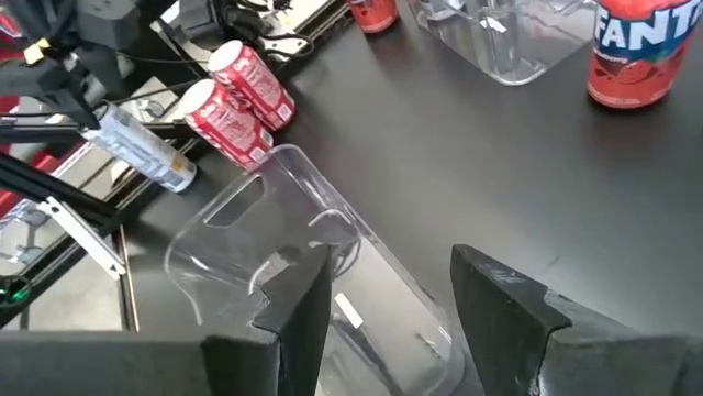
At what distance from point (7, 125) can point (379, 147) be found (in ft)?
1.545

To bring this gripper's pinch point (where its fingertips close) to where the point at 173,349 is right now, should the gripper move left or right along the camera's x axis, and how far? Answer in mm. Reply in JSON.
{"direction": "left", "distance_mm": 28}

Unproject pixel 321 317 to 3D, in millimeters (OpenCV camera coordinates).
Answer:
(-9, 28, 88)

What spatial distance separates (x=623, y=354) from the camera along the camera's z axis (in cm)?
4.6

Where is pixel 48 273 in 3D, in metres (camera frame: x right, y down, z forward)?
(-0.522, 0.120, 0.597)

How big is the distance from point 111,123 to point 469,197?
447 mm

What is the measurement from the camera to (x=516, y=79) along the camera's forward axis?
396mm

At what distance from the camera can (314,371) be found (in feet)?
0.275

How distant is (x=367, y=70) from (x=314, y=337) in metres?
0.492

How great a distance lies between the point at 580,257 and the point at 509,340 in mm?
259

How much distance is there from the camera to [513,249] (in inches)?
12.23

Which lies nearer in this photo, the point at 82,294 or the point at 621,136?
the point at 621,136

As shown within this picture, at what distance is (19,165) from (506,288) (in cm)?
63.5

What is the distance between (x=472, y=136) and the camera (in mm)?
387

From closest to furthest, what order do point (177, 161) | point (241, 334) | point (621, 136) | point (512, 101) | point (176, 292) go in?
point (241, 334) < point (621, 136) < point (512, 101) < point (176, 292) < point (177, 161)

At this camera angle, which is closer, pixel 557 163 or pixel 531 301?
pixel 531 301

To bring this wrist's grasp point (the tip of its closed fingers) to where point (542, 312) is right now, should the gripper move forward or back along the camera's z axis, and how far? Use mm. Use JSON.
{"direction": "back", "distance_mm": 44}

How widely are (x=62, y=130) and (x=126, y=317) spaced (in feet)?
0.877

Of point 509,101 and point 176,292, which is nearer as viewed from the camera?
point 509,101

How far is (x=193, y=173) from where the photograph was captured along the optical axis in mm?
567

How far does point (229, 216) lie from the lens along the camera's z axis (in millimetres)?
364

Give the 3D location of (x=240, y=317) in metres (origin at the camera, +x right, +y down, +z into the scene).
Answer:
(-0.021, 0.020, 0.063)

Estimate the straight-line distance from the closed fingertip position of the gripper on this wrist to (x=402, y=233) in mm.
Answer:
259

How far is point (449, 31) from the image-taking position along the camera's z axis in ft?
1.577

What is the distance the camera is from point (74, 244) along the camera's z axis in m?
0.602

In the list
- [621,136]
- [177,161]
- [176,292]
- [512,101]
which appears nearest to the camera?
[621,136]

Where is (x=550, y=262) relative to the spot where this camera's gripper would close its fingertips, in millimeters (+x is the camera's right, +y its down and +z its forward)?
(149, 31, 184)
